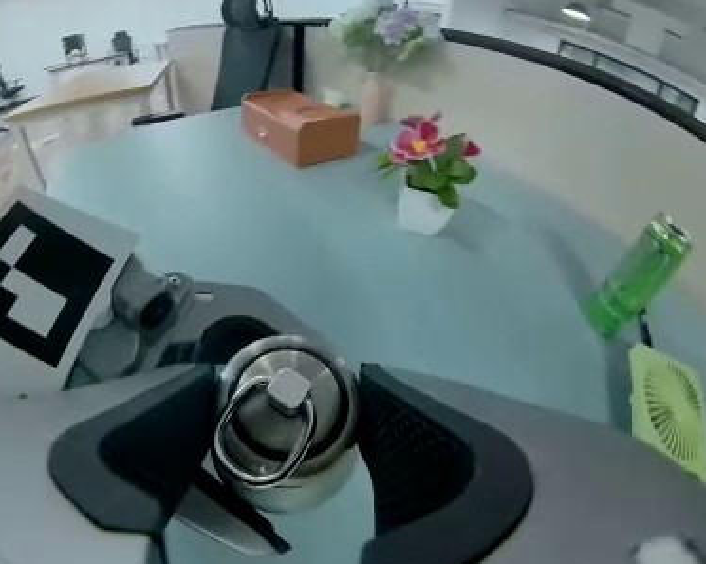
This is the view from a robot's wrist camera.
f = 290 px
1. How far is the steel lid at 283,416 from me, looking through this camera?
About 98 mm.
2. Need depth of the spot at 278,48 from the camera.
About 674 mm.
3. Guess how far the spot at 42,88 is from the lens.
About 2038 mm.
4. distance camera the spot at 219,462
About 80 mm.
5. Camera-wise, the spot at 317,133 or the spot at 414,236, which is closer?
The spot at 414,236.
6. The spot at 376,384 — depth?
About 93 mm.
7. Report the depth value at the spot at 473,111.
About 578 mm.
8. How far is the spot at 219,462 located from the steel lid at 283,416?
About 27 mm.
